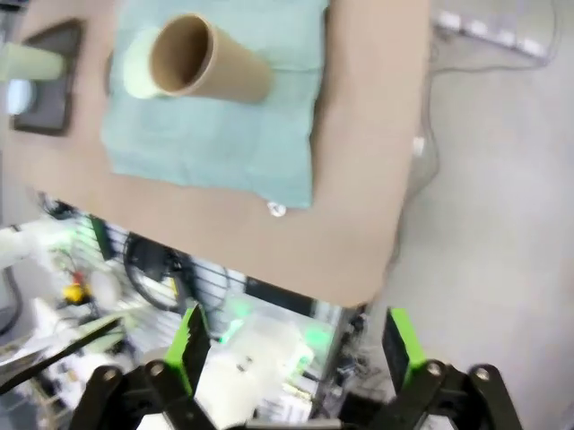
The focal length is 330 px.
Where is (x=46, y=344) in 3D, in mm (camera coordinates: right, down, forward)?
(-939, 467, 932)

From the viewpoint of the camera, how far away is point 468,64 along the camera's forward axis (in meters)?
0.97

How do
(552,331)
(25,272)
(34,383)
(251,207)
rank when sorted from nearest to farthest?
(251,207)
(552,331)
(34,383)
(25,272)

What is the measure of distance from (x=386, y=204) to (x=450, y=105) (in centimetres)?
87.9

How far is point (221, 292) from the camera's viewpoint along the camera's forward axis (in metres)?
0.71

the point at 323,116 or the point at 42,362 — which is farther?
the point at 42,362

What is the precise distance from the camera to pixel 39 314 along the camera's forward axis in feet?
3.36

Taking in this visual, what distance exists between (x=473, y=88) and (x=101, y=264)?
1.38 m

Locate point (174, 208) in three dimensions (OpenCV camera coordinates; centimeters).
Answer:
(-19.6, -2.5, 52.3)

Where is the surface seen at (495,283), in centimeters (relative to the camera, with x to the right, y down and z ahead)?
(79.4, 23.6, 107.8)

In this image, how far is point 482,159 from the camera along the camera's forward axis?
1.02 metres

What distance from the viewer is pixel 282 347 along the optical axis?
58.3 centimetres

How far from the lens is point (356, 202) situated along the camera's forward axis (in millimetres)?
414

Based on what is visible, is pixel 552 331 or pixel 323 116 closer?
pixel 323 116

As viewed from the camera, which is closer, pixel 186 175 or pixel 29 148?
pixel 186 175

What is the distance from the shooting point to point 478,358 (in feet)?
3.74

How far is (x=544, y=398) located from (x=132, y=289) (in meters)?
1.76

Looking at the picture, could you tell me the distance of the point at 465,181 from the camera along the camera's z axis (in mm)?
1065

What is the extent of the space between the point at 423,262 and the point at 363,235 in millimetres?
874

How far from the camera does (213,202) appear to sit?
1.613 ft

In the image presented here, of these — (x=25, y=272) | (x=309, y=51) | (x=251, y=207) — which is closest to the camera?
(x=309, y=51)

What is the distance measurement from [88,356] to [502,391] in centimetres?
118.4

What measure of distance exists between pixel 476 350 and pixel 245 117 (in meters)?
1.29
